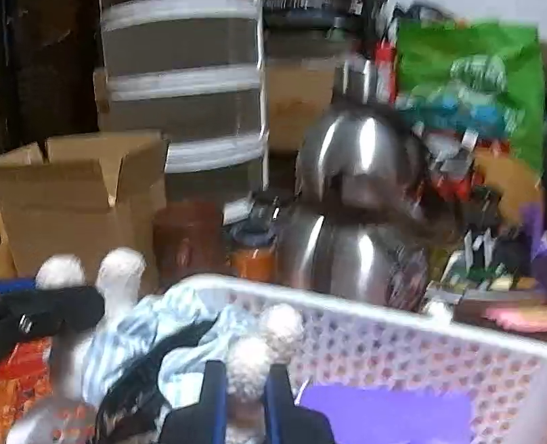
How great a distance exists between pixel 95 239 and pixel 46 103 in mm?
745

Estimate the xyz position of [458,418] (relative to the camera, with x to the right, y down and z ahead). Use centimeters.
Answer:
(11.6, 11.6, 21.6)

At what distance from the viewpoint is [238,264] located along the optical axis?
518 mm

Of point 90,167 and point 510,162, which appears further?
point 510,162

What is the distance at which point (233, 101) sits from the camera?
541 millimetres

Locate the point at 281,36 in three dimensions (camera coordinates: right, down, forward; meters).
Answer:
(0.024, -0.411, 0.857)

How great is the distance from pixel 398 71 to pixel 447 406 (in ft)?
3.087

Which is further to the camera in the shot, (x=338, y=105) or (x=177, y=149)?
(x=177, y=149)

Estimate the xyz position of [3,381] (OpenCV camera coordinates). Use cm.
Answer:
(-29.1, 16.6, 35.5)

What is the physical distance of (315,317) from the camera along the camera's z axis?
29.6 cm

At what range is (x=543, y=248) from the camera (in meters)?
0.457

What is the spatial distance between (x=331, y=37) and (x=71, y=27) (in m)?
0.739

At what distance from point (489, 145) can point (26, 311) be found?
98.8 centimetres

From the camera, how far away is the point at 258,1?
537 millimetres

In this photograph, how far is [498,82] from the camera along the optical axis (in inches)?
32.06

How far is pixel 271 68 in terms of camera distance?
906 mm

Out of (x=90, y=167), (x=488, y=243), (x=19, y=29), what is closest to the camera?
(x=90, y=167)

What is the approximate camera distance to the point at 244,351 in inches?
4.65

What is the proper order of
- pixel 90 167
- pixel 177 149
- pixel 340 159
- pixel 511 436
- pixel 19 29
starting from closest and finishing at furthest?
pixel 511 436
pixel 340 159
pixel 90 167
pixel 177 149
pixel 19 29

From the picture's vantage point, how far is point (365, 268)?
36.4cm

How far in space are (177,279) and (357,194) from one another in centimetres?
23.1

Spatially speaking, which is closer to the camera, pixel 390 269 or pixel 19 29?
pixel 390 269

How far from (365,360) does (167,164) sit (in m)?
0.362
